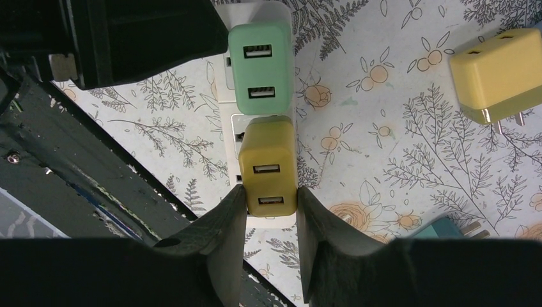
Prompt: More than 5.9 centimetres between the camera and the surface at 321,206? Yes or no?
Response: yes

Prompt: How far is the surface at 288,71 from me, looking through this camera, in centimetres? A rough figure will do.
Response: about 12 centimetres

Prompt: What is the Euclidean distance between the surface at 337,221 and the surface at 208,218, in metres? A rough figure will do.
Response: about 0.04 metres

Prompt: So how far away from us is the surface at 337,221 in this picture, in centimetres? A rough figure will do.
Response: about 9 centimetres

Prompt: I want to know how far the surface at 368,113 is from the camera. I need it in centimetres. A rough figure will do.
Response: about 20 centimetres

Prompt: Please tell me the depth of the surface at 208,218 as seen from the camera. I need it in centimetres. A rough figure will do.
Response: about 10 centimetres

